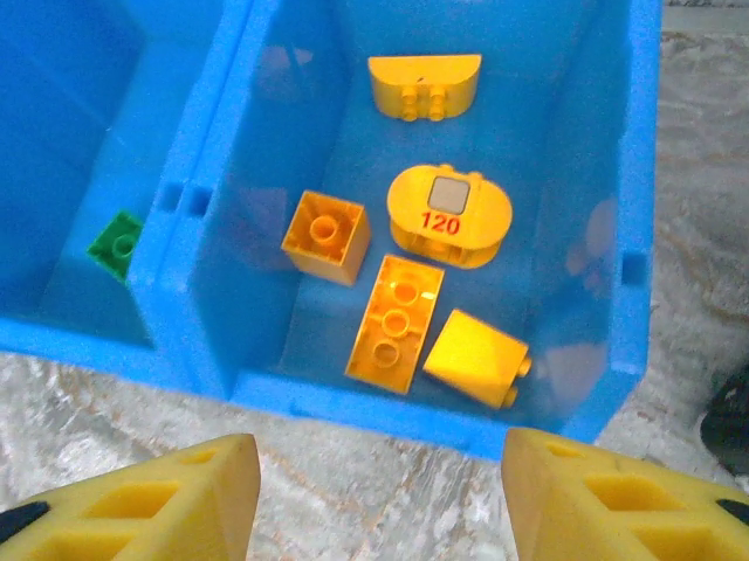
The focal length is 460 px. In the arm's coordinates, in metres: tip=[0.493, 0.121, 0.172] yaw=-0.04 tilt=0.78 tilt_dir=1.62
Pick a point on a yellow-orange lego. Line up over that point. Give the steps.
Yellow-orange lego: pixel (396, 320)
Where the gripper would land: (405, 444)
Gap right in the image ≈ -0.002 m
Gap up in the image ≈ 0.059 m
Image right, in the arm's axes = (cos(yaw), sin(yaw)) = (cos(-0.04), sin(-0.04)) = (0.999, -0.040)
Image up, in the arm's axes = (-sin(yaw), cos(yaw)) = (0.040, 0.999)
Move = gap right × image right + gap up × image up = -0.002 × (0.999, -0.040) + 0.059 × (0.040, 0.999) = (0.000, 0.059) m
New position = tip + move = (0.493, 0.121) + (0.000, 0.059) = (0.493, 0.180) m
Distance to move = √(0.000² + 0.059²) = 0.059 m
Lined up before the move (within 0.02 m)? 0.059 ≥ 0.02, so no
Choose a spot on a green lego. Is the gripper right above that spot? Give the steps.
Green lego: pixel (112, 248)
Where the gripper would land: (405, 444)
Gap right in the image ≈ -0.161 m
Gap up in the image ≈ 0.108 m
Image right, in the arm's axes = (cos(yaw), sin(yaw)) = (cos(-0.04), sin(-0.04)) = (0.999, -0.040)
Image up, in the arm's axes = (-sin(yaw), cos(yaw)) = (0.040, 0.999)
Move = gap right × image right + gap up × image up = -0.161 × (0.999, -0.040) + 0.108 × (0.040, 0.999) = (-0.157, 0.114) m
New position = tip + move = (0.493, 0.121) + (-0.157, 0.114) = (0.336, 0.235) m
Distance to move = √((-0.157)² + 0.114²) = 0.194 m
Lined up (within 0.02 m)? 0.194 ≥ 0.02, so no
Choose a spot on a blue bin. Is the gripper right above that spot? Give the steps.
Blue bin: pixel (274, 119)
Where the gripper would land: (405, 444)
Gap right in the image ≈ -0.047 m
Gap up in the image ≈ 0.131 m
Image right, in the arm's axes = (cos(yaw), sin(yaw)) = (cos(-0.04), sin(-0.04)) = (0.999, -0.040)
Image up, in the arm's axes = (-sin(yaw), cos(yaw)) = (0.040, 0.999)
Move = gap right × image right + gap up × image up = -0.047 × (0.999, -0.040) + 0.131 × (0.040, 0.999) = (-0.042, 0.133) m
New position = tip + move = (0.493, 0.121) + (-0.042, 0.133) = (0.451, 0.254) m
Distance to move = √((-0.042)² + 0.133²) = 0.139 m
Lined up (within 0.02 m)? 0.139 ≥ 0.02, so no
